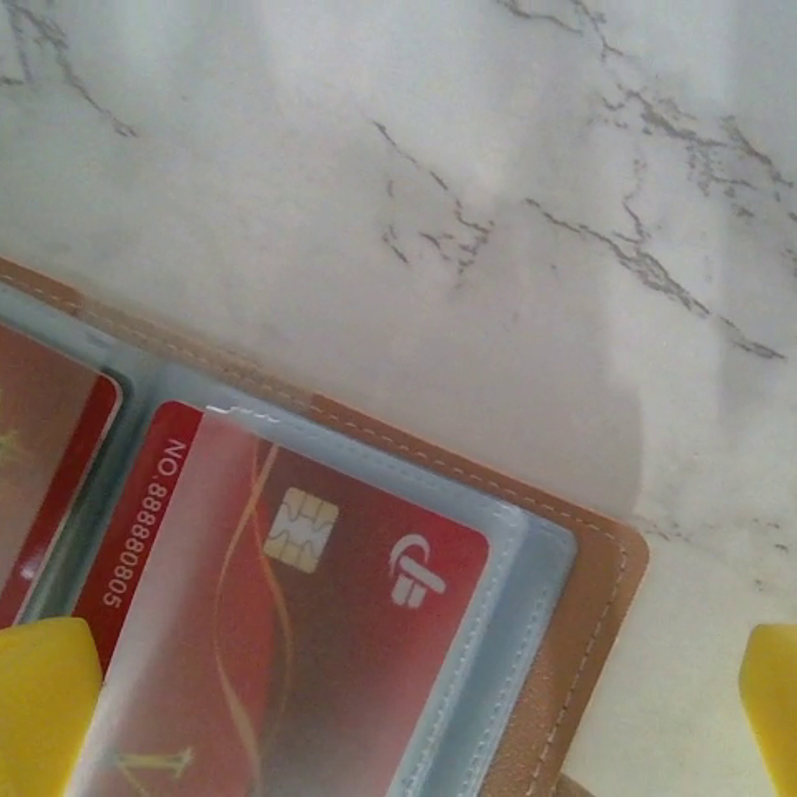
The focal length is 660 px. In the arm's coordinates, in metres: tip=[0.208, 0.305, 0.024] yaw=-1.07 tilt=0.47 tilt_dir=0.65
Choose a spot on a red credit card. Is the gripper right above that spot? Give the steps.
Red credit card: at (289, 621)
Going straight down, the gripper lands at: (420, 655)
Gap right in the image ≈ -0.019 m
Gap up in the image ≈ 0.003 m
Image right, in the arm's axes = (cos(yaw), sin(yaw)) = (cos(-1.07), sin(-1.07)) = (0.480, -0.877)
Image up, in the arm's axes = (-sin(yaw), cos(yaw)) = (0.877, 0.480)
Move = gap right * image right + gap up * image up = -0.019 * (0.480, -0.877) + 0.003 * (0.877, 0.480) = (-0.006, 0.018) m
Goal = tip + move = (0.208, 0.305) + (-0.006, 0.018) = (0.202, 0.323) m
Distance to move = sqrt((-0.006)^2 + 0.018^2) = 0.019 m
Lined up (within 0.02 m)? 0.019 < 0.02, so yes
